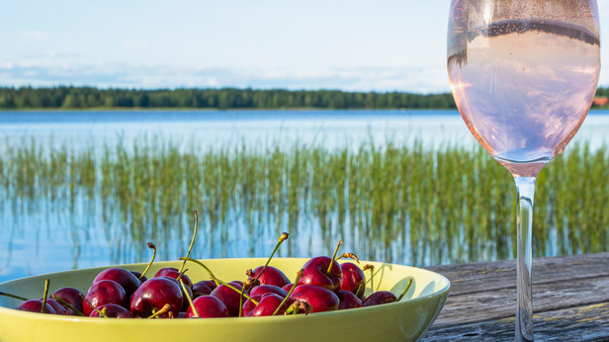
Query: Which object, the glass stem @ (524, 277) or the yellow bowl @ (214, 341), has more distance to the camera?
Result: The glass stem
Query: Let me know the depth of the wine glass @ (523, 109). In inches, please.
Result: 22.0 in
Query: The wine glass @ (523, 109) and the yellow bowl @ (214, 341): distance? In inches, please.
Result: 8.0 in
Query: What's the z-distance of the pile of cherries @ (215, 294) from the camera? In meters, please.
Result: 0.526 m
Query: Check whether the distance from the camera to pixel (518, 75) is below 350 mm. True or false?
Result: False
